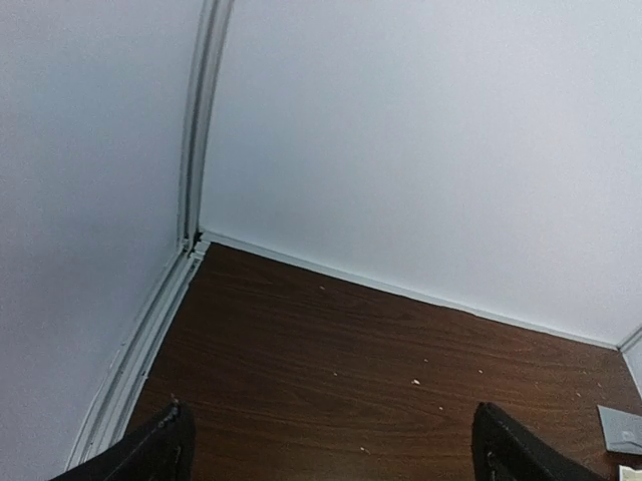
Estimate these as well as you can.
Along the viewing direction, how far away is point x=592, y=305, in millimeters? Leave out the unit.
639
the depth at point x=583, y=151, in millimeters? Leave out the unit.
432
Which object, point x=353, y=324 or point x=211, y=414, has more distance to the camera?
point x=353, y=324
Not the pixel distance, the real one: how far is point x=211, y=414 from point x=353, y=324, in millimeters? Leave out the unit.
257
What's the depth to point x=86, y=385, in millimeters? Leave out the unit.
291
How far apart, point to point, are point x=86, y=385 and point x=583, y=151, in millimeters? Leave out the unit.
769
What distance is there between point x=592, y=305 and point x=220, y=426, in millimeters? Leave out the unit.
817
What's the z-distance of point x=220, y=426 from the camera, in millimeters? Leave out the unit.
337
